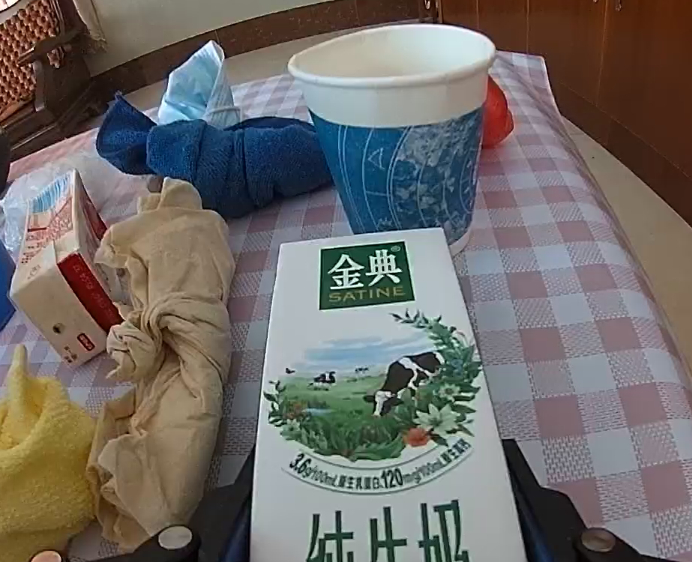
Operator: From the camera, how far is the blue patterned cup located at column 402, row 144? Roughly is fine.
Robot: About 6 in.
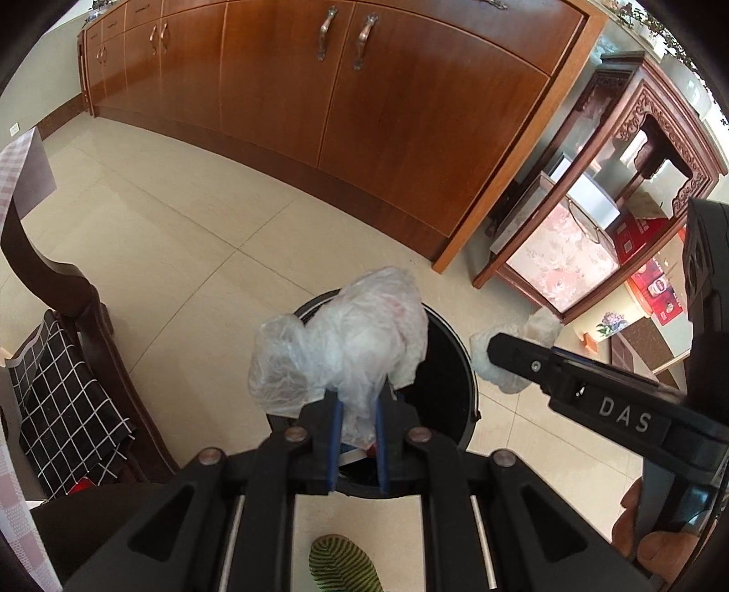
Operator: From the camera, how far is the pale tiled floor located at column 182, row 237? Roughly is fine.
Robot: About 23 in.
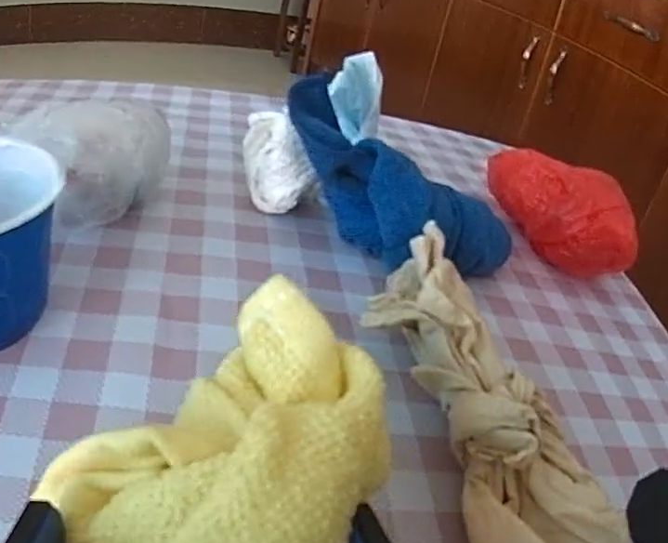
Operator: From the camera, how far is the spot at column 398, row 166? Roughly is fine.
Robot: About 9 in.
